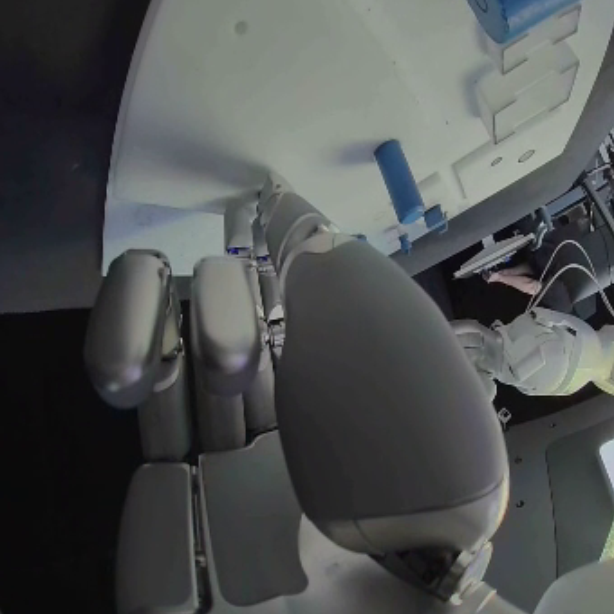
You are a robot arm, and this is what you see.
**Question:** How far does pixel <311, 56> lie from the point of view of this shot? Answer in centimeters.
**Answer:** 7.4

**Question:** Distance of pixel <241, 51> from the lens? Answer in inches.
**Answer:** 2.5

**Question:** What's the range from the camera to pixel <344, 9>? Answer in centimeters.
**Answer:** 5.9

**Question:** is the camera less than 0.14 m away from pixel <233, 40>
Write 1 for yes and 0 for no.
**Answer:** 1

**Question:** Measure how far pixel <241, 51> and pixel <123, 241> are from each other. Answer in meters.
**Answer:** 0.127

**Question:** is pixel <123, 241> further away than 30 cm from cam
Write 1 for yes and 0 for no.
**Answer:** 0

